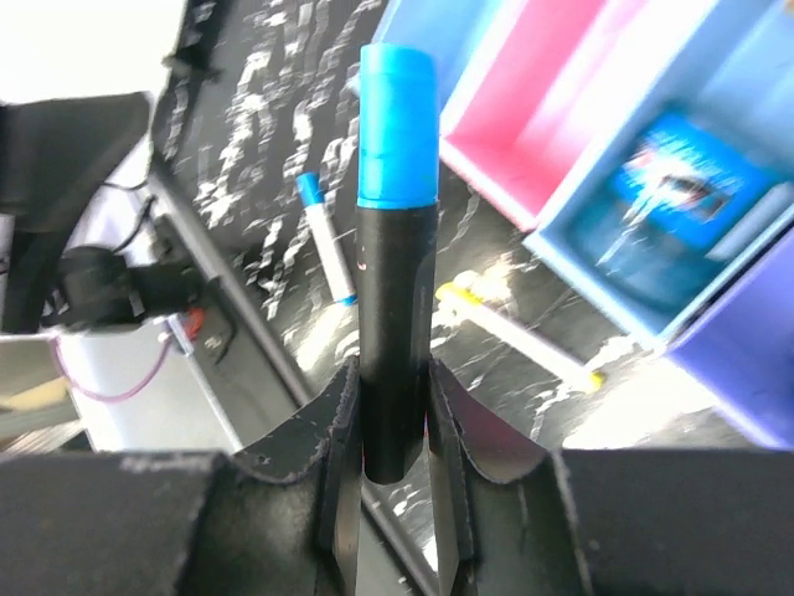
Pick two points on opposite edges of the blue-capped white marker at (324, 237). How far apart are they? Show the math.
Physical size ≈ 12.2 cm
Edge pixels: (303, 173), (347, 304)
Size in the image = √((347 - 303)² + (304 - 173)²) = 138 px
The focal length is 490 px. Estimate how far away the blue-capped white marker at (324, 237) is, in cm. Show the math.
Depth = focal length · physical size / size in the image = 490 · 12.2 / 138 = 43.3 cm
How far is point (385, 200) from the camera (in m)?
0.102
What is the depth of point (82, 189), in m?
0.202
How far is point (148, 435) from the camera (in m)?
0.744
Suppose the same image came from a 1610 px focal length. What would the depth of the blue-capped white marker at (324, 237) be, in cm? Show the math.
Depth = focal length · physical size / size in the image = 1610 · 12.2 / 138 = 142.3 cm
